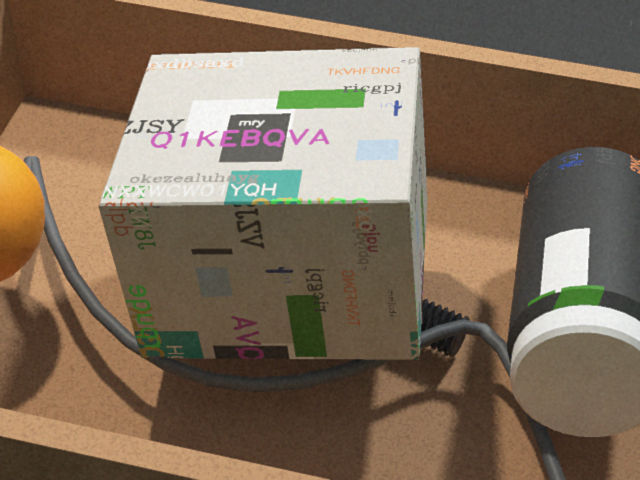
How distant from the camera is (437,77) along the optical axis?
0.585 meters

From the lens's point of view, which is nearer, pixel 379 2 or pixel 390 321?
pixel 390 321

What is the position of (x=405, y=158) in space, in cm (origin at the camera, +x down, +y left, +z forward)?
(-3.0, -3.1, 44.9)

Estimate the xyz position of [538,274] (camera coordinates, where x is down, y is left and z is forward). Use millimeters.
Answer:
(14, -86, 483)

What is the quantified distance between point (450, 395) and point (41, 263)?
0.199 meters

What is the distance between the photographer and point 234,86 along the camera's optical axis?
0.494 metres

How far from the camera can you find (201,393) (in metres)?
0.525

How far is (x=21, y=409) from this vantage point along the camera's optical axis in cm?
51.7

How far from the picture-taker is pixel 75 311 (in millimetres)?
554

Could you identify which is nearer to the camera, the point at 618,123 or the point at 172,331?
the point at 172,331

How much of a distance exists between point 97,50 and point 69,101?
43 mm

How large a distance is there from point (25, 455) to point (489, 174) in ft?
0.953

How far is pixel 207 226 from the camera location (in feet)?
1.472

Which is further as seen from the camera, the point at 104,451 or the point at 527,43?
the point at 527,43

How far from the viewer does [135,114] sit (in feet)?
1.596

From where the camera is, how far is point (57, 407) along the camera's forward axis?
518 mm

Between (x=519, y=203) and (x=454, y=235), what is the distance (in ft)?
0.135

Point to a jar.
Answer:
(579,295)
